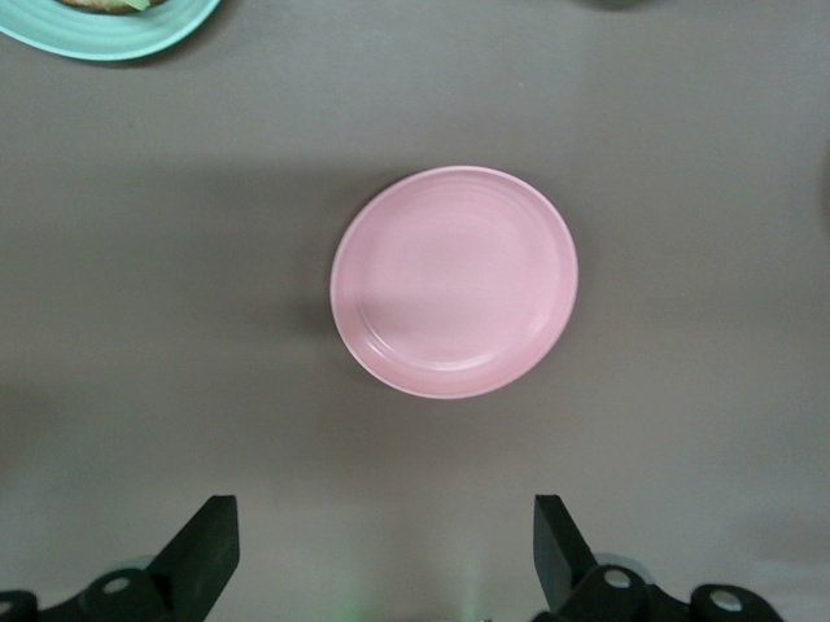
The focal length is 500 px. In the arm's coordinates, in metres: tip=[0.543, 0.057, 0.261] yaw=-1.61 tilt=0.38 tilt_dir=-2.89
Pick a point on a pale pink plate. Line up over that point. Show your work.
Pale pink plate: at (454, 280)
Going straight down, the gripper lands at: (366, 253)
Gap right in the picture ≈ 0.072 m
Gap up in the picture ≈ -0.030 m
Picture right, in the arm's axes = (cos(yaw), sin(yaw)) = (cos(-1.61), sin(-1.61)) = (-0.039, -0.999)
Picture up, in the arm's axes = (-sin(yaw), cos(yaw)) = (0.999, -0.039)
Move = gap right * picture right + gap up * picture up = 0.072 * (-0.039, -0.999) + (-0.030) * (0.999, -0.039) = (-0.033, -0.071) m
Goal = tip + move = (0.543, 0.057) + (-0.033, -0.071) = (0.510, -0.014) m
Distance to move = sqrt((-0.033)^2 + (-0.071)^2) = 0.078 m
Lined up before moving (within 0.02 m)? 0.078 >= 0.02, so no
